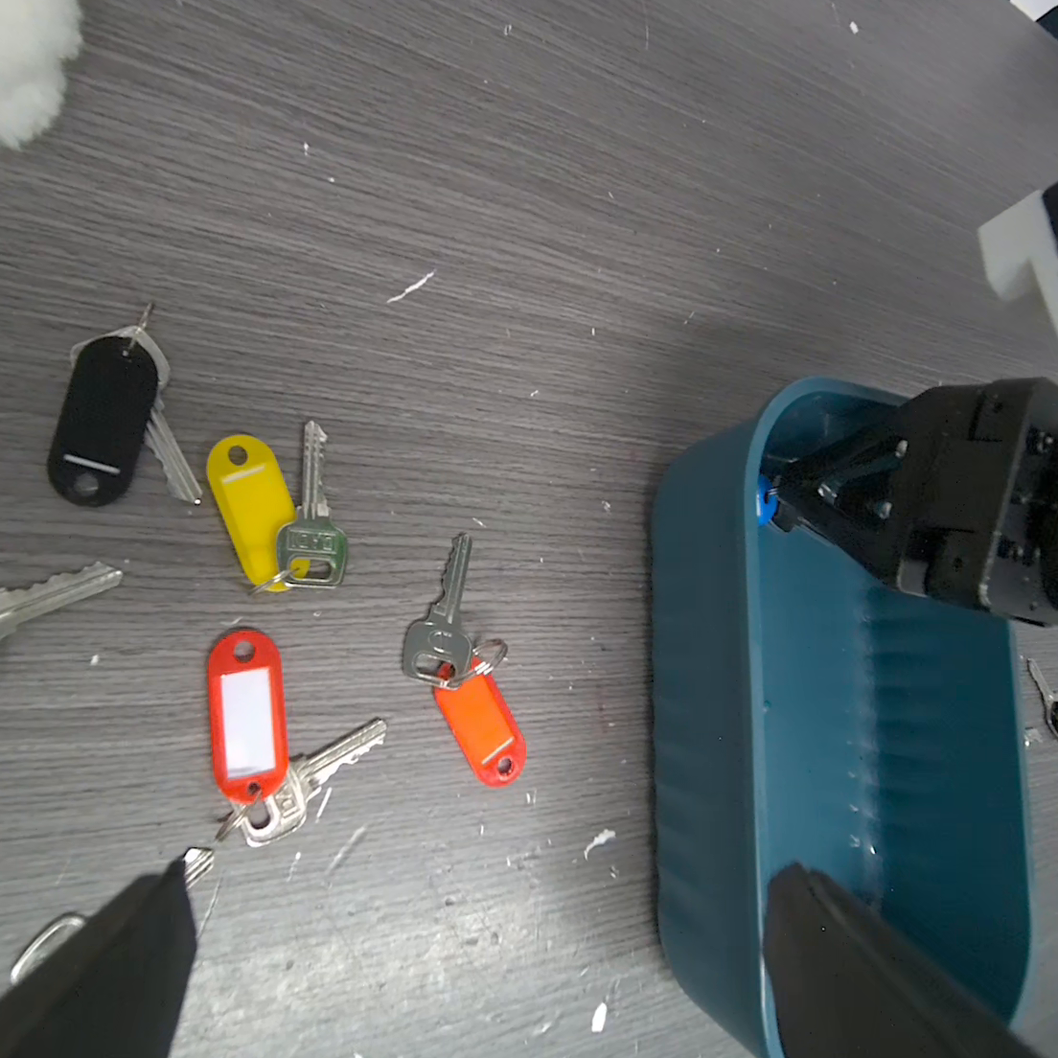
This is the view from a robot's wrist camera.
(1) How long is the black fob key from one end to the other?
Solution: 50 mm
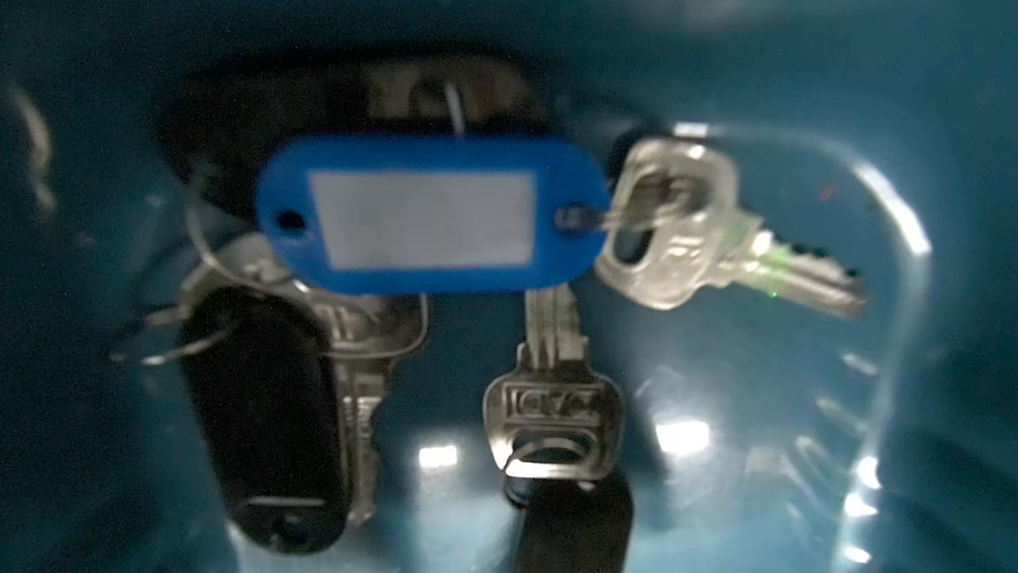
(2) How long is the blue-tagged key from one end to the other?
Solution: 39 mm
